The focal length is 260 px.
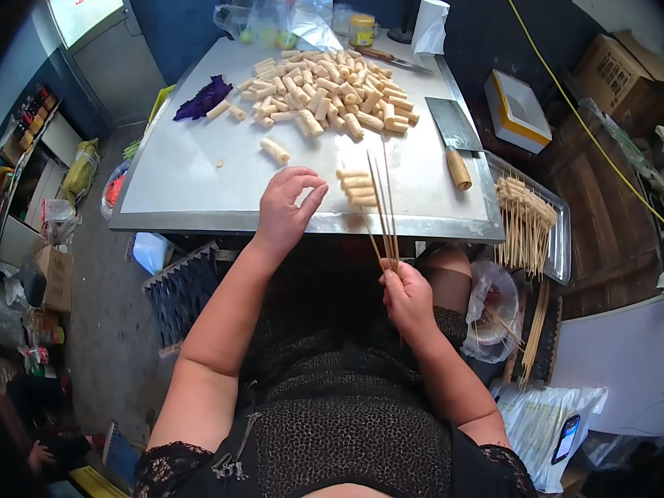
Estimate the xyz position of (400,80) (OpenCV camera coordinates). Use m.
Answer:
(0.174, -0.443, 0.547)

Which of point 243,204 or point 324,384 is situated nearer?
point 324,384

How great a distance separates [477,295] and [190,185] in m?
0.793

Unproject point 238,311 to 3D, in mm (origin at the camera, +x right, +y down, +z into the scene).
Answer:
(-117, 78, 299)

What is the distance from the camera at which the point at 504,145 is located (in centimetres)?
75.9

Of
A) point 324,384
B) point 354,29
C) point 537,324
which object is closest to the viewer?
point 324,384

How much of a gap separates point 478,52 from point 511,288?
0.945 m

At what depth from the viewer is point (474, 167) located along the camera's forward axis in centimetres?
45.9

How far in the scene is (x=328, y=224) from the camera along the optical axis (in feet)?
1.397

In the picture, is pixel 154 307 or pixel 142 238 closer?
pixel 154 307

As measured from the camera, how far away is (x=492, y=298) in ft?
2.275

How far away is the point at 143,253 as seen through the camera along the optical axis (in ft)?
2.171

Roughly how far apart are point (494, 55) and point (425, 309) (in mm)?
1111

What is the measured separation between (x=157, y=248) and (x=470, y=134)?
0.905 metres

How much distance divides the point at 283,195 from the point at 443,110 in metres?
0.455

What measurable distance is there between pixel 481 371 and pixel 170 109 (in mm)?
1384

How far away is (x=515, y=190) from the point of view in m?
0.563

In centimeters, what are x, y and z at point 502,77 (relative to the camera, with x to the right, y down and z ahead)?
(76.6, -77.9, 76.7)

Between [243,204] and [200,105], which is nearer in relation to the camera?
[243,204]

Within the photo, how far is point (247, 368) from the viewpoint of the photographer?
16.45 inches

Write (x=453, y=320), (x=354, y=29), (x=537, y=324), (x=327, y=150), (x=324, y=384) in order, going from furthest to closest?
1. (x=537, y=324)
2. (x=354, y=29)
3. (x=327, y=150)
4. (x=453, y=320)
5. (x=324, y=384)

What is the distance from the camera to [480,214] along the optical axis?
426 millimetres

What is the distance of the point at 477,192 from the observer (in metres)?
0.439
